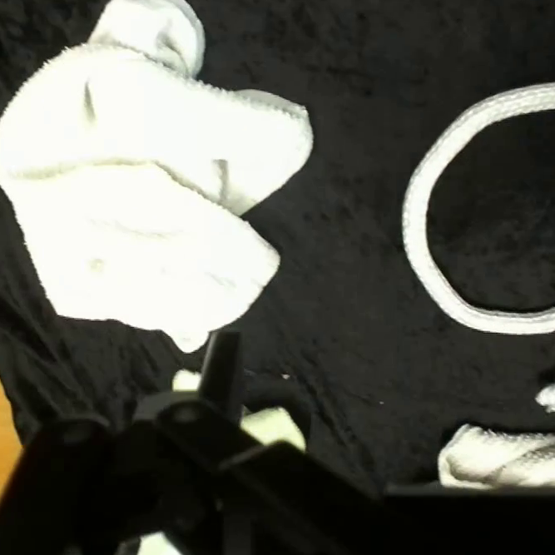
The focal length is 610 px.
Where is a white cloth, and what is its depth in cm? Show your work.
Location: (141, 154)
Edge pixels: (32, 75), (264, 287)
Apparent span = sqrt((264 - 32)**2 + (287 - 75)**2) = 314 px
Actual span ~ 17.8 cm
Distance = focal length * actual span / apparent span = 610 * 17.8 / 314 = 34.6 cm
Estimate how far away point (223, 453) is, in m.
0.101
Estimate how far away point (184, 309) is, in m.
0.382
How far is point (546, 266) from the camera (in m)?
0.364
